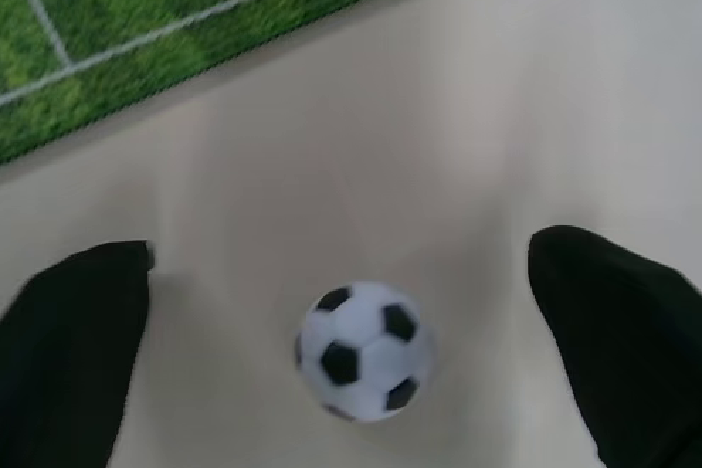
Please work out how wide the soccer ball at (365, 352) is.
A grasp on the soccer ball at (365, 352) requires a jaw opening of about 1.9 cm.
